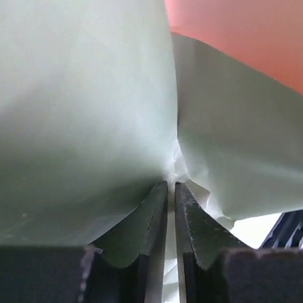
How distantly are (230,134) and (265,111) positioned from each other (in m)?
0.021

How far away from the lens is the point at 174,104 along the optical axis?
13.4 cm

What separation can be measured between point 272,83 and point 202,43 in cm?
2.8

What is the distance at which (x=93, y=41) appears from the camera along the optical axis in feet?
0.300

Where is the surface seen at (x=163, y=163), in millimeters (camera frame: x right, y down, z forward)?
(6, 5, 144)

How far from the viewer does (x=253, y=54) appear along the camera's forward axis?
0.107 metres

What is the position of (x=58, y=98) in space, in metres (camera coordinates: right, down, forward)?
(-0.024, -0.014, 0.089)

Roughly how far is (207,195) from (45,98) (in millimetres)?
108

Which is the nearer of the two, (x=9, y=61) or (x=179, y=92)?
(x=9, y=61)

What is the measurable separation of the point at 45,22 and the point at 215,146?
8.8 centimetres

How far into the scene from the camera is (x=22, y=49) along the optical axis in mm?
77

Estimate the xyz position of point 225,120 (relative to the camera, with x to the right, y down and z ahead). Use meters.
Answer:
(0.030, -0.013, 0.131)

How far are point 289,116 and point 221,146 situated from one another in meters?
0.035

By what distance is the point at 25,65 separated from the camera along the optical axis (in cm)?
7.9

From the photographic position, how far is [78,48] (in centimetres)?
8.9

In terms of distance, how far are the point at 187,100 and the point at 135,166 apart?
0.035 meters

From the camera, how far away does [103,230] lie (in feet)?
0.420

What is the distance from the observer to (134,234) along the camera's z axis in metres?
0.087

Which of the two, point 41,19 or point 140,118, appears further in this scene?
point 140,118

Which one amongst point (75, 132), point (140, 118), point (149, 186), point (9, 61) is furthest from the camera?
point (149, 186)

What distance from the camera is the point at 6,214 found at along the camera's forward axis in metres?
0.090

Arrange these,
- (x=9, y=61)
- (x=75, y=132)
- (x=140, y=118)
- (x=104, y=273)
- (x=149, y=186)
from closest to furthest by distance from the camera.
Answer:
(x=104, y=273) < (x=9, y=61) < (x=75, y=132) < (x=140, y=118) < (x=149, y=186)

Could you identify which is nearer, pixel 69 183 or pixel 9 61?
pixel 9 61
